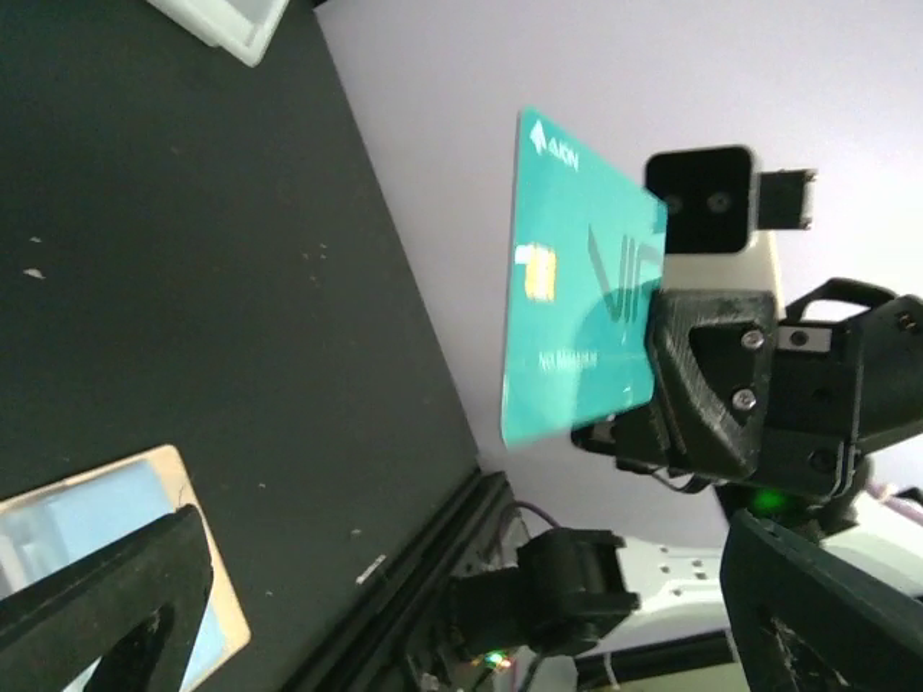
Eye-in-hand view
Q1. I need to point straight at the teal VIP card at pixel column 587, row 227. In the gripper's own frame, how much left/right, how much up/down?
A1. 24 millimeters right, 45 millimeters up

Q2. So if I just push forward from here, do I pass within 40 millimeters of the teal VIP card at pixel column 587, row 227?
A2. no

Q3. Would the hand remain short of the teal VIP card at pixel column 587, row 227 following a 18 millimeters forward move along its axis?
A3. yes

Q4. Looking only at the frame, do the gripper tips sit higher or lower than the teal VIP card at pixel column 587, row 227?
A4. lower

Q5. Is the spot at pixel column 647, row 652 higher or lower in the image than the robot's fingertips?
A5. lower

